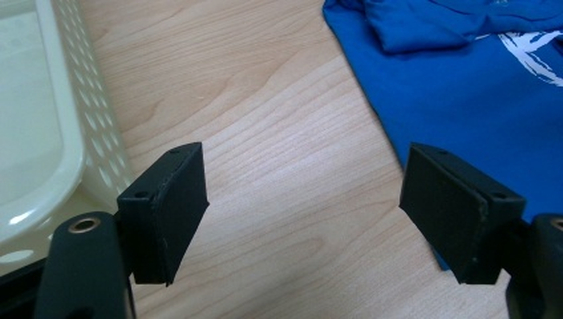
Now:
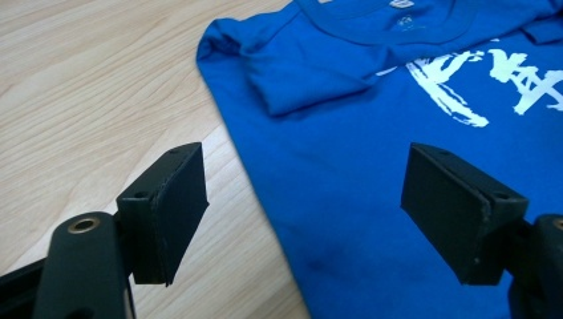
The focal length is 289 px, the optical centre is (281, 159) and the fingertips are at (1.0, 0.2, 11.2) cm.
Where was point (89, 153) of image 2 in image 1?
[240, 58]
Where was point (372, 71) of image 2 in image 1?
[471, 30]
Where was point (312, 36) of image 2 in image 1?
[421, 1]
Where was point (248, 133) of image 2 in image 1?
[365, 63]
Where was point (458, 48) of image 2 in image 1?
[548, 27]
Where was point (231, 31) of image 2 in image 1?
out of view
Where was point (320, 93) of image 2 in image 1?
[426, 41]
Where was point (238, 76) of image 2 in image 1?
[356, 23]
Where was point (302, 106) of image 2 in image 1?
[409, 50]
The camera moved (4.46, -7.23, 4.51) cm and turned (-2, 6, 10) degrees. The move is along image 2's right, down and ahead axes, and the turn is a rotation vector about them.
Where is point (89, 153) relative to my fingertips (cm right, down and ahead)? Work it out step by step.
Match in image 1: (240, 58)
Lens distortion: small
Corrected for the turn = (240, 58) rotated by (2, -6, -10) degrees = (189, 56)
Parallax in x = 189 − 89 = 100 px
Pixels from centre = 189 − 281 = -92 px
Depth = (focal length × move right − pixels from centre × move ahead) / parallax = (289 × 4.46 − (-92) × 4.51) / 100 = (1288.94 − (-414.92)) / 100 = 1703.86 / 100 = 17.0 cm
Right of the camera = (x − centre x) × depth / focal length = (89 − 281) × 17.0 / 289 = -11.3 cm
Down from the camera = (y − centre y) × depth / focal length = (153 − 159) × 17.0 / 289 = -0.4 cm
Offset = (right, down, depth) − fingertips = (-11.3, -0.4, 17.0) − (1.0, 0.2, 11.2) = (-12.3, -0.6, 5.8) cm
Between the fingers? no
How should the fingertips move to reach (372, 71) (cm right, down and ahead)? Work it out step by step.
Match in image 1: (471, 30)
Lens distortion: small
Corrected for the turn = (471, 30) rotated by (2, -6, -10) degrees = (409, -2)
Parallax in y = -2 − 71 = -73 px
Pixels from centre = -2 − 159 = -161 px
Depth = (focal length × move down − pixels from centre × move ahead) / parallax = (289 × (-7.23) − (-161) × 4.51) / (-73) = (-2089.47 − (-726.11)) / (-73) = -1363.36 / (-73) = 18.7 cm
Right of the camera = (x − centre x) × depth / focal length = (372 − 281) × 18.7 / 289 = 5.9 cm
Down from the camera = (y − centre y) × depth / focal length = (71 − 159) × 18.7 / 289 = -5.7 cm
Offset = (right, down, depth) − fingertips = (5.9, -5.7, 18.7) − (1.0, 0.2, 11.2) = (4.9, -5.9, 7.5) cm
Between the fingers? no
